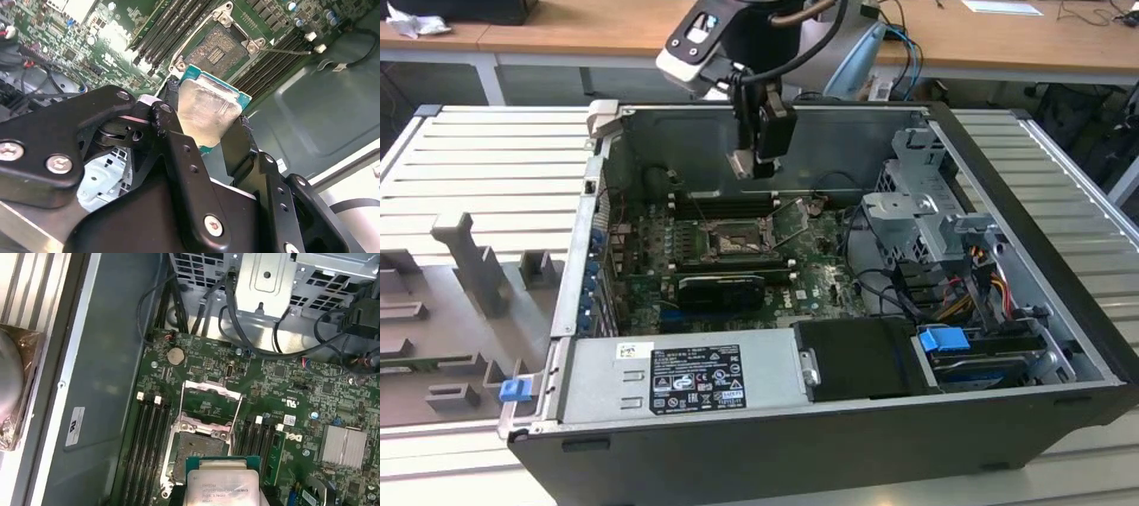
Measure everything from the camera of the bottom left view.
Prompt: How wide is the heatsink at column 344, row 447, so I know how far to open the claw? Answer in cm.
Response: My estimate is 4.7 centimeters.

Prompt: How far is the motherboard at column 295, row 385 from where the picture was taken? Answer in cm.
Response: Roughly 30.3 centimeters from the viewpoint.

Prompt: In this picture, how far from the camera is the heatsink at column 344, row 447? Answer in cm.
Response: 29.0 centimeters from the camera.

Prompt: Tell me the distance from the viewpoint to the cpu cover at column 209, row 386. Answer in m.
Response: It's about 0.307 meters away.

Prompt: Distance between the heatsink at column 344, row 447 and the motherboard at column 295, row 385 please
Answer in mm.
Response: Looks like 88 millimeters.

